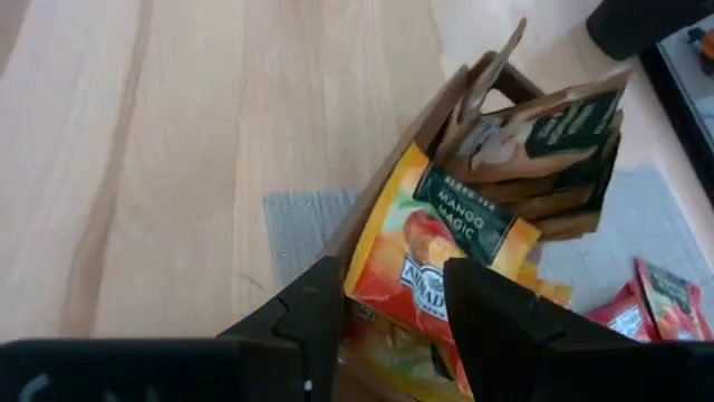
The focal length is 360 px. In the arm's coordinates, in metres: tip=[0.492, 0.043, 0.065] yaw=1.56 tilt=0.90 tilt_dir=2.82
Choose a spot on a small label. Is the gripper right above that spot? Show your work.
Small label: at (422, 278)
Spot straight below the gripper: (388, 268)
Error right in the image ≈ 0.011 m
Error up in the image ≈ -0.002 m
Image right, in the arm's axes = (cos(yaw), sin(yaw)) = (cos(1.56), sin(1.56)) = (0.011, 1.000)
Image up, in the arm's axes = (-sin(yaw), cos(yaw)) = (-1.000, 0.011)
Move = error right × image right + error up × image up = 0.011 × (0.011, 1.000) + (-0.002) × (-1.000, 0.011) = (0.002, 0.011) m
Target = tip + move = (0.492, 0.043) + (0.002, 0.011) = (0.494, 0.054) m
Distance to move = √(0.002² + 0.011²) = 0.011 m
Lined up (within 0.02 m)? 0.011 < 0.02, so yes
